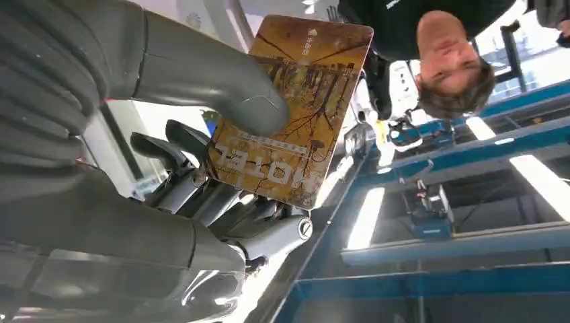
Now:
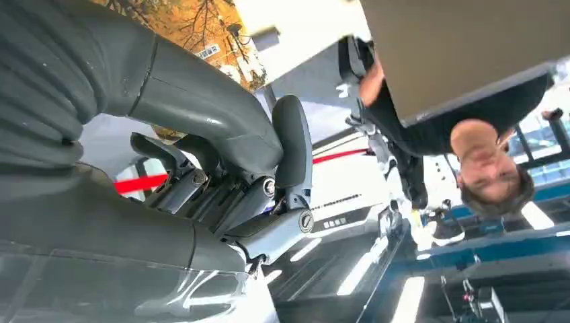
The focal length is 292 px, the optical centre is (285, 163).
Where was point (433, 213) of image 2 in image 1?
[395, 123]
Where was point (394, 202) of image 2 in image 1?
[361, 113]
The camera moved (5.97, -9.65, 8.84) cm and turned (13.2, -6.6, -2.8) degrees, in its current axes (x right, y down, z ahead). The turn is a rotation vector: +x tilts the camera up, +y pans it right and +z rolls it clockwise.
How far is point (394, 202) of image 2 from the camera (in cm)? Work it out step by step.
Same point in image 1: (361, 113)
Lens distortion: small
Without the rotation = (361, 113) rotated by (-13.2, 6.6, 2.8) degrees = (398, 185)
Parallax in y = 185 - 202 = -17 px
Pixels from centre = 185 - 163 = 22 px
Depth = (focal length * move down - pixels from centre * move ahead) / parallax = (292 * (-9.65) - 22 * 8.84) / (-17) = (-2817.8 - 194.48) / (-17) = -3012.28 / (-17) = 177.2 cm
